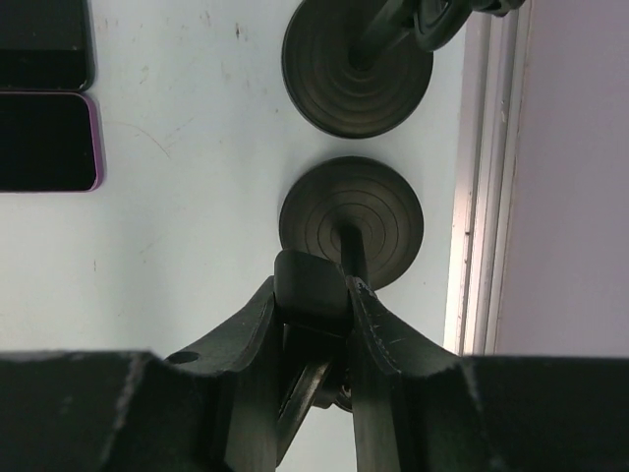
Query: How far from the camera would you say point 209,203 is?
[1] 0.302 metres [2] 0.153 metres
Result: 1
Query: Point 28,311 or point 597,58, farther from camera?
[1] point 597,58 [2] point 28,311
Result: 2
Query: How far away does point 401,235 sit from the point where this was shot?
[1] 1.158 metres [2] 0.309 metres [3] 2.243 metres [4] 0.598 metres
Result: 2
